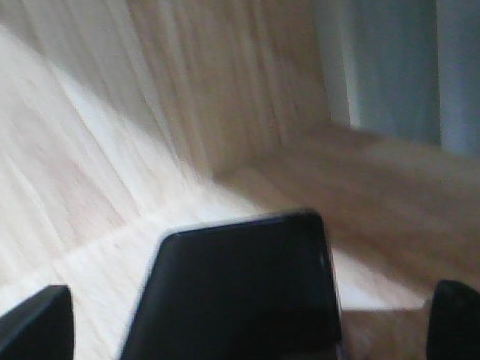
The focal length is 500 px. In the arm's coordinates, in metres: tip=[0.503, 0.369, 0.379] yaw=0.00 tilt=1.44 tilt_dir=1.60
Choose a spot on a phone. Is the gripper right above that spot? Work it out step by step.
Phone: pixel (234, 321)
Where the gripper would land: (267, 357)
Offset right in the image ≈ -0.009 m
Offset up in the image ≈ 0.015 m
Image right, in the arm's axes = (cos(yaw), sin(yaw)) = (cos(0.00), sin(0.00)) = (1.000, 0.000)
Image up, in the arm's axes = (-sin(yaw), cos(yaw)) = (0.000, 1.000)
Move = offset right × image right + offset up × image up = -0.009 × (1.000, 0.000) + 0.015 × (0.000, 1.000) = (-0.009, 0.015) m
Target = tip + move = (0.503, 0.369) + (-0.009, 0.015) = (0.494, 0.384) m
Distance to move = √((-0.009)² + 0.015²) = 0.017 m
Lined up (within 0.02 m)? 0.017 < 0.02, so yes
